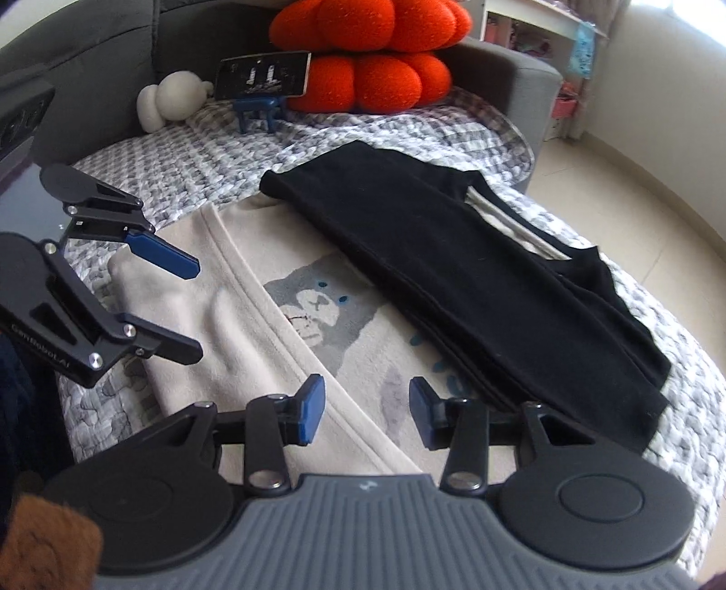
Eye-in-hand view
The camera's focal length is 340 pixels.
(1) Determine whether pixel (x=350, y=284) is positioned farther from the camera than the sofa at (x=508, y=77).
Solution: no
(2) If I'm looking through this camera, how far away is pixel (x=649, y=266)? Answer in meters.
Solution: It's 0.904 m away.
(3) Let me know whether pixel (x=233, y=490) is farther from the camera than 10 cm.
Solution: no
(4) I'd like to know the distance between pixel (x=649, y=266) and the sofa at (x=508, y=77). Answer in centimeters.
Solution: That's roughly 94.0 cm.
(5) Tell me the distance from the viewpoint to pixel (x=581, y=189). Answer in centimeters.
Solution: The depth is 119.5 cm.
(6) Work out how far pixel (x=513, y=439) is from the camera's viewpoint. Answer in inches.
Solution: Maybe 3.2 in.
